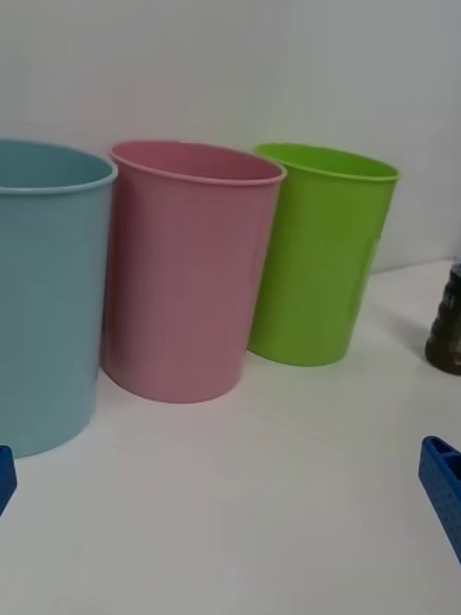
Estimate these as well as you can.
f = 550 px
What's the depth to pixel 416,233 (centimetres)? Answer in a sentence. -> Pixel 416,233 sits 93.7 cm from the camera.
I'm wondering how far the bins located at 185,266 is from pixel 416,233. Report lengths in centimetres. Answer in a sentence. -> Measured point to point, pixel 416,233 and the bins located at 185,266 are 60.3 cm apart.
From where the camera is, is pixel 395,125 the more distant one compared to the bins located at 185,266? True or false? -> true
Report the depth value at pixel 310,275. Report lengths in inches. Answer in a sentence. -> The camera is separated from pixel 310,275 by 22.7 in.
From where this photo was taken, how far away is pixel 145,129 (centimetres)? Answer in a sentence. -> Looking through the camera, pixel 145,129 is about 55.5 cm away.
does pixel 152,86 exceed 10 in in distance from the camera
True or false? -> true
